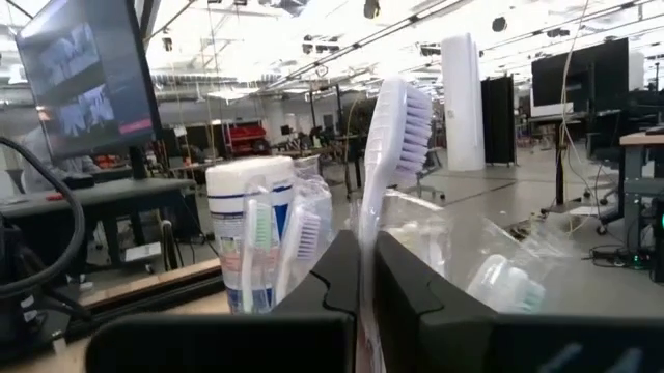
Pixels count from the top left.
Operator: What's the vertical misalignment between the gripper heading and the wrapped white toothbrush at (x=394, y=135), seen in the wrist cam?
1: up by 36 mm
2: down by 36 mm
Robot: 1: up by 36 mm
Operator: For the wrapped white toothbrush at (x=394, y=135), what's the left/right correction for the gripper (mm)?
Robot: Right by 7 mm.
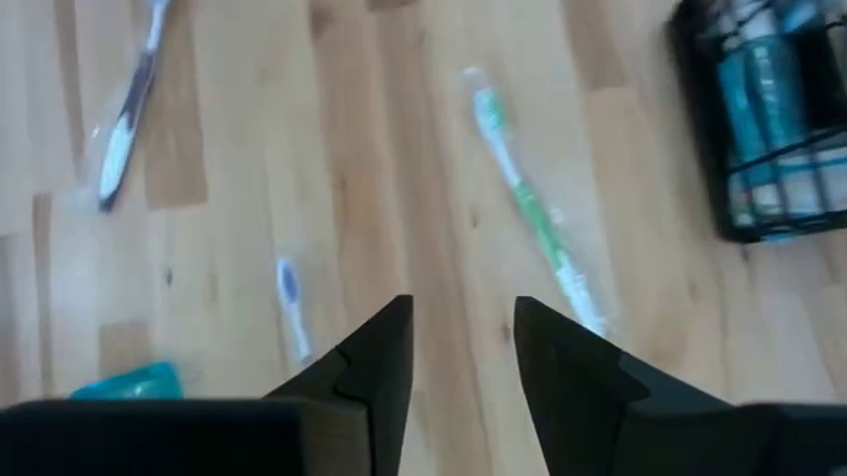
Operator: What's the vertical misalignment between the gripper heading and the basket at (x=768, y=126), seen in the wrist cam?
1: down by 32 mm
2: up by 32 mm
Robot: 2: up by 32 mm
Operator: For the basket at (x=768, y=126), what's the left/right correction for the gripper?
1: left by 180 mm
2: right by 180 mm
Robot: 2: right by 180 mm
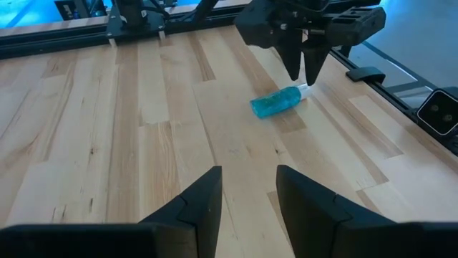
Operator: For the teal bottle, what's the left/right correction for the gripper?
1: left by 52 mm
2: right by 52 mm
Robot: 2: right by 52 mm
